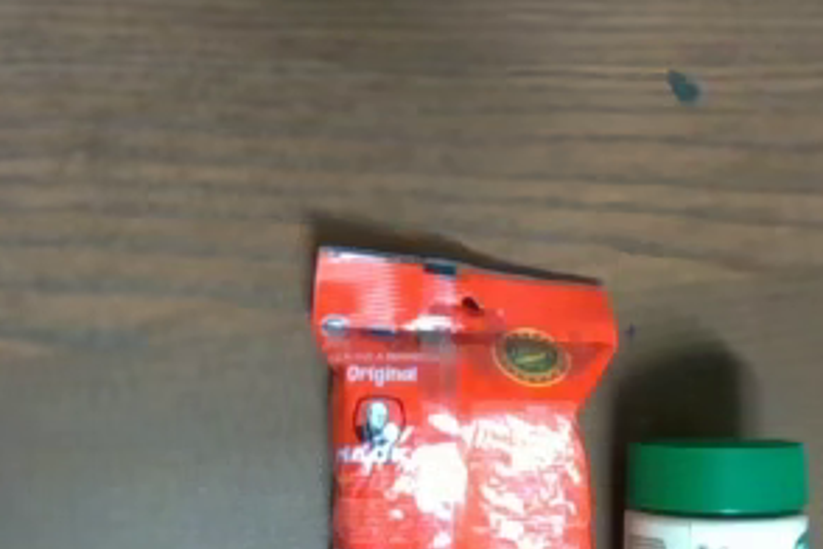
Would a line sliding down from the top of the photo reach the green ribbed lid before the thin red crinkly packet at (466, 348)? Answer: no
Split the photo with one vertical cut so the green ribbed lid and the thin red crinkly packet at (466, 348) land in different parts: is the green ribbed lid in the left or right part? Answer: right
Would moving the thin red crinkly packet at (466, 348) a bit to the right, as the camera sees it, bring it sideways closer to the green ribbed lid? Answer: yes
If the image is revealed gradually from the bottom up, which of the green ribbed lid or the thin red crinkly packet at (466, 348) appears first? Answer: the green ribbed lid
